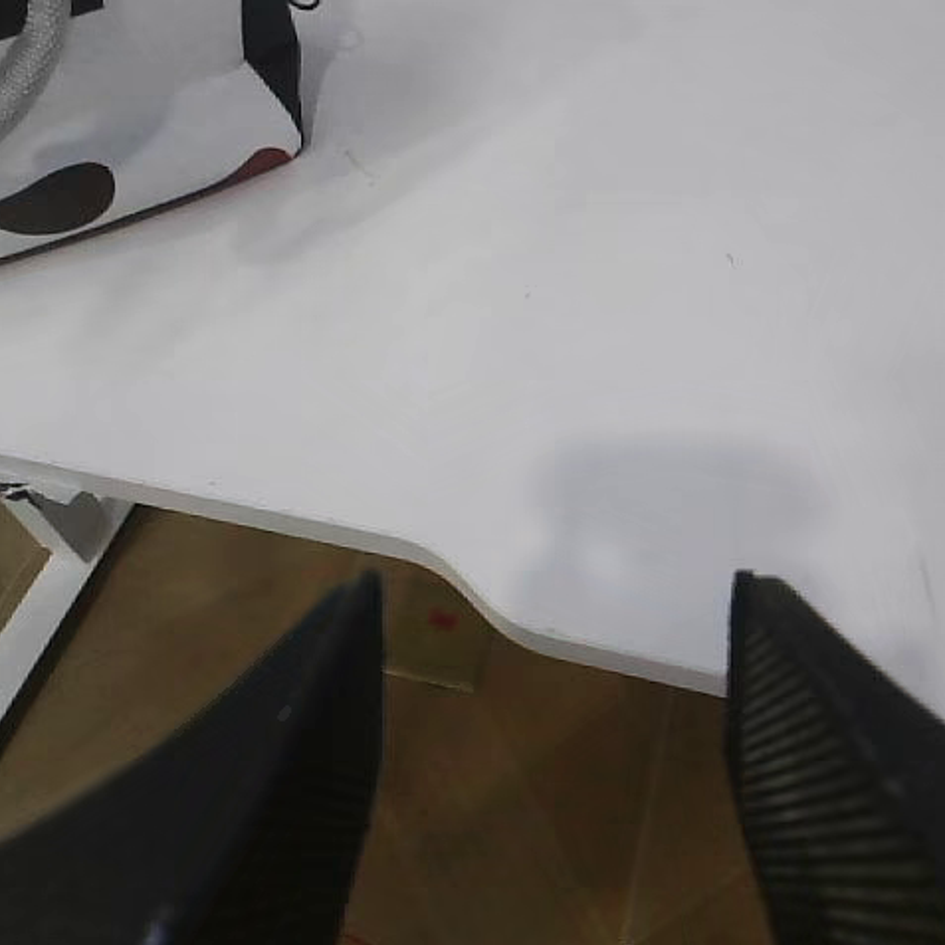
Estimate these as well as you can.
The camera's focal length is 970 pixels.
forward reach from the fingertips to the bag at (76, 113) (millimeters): 343
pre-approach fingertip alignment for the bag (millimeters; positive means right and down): (-195, -27)
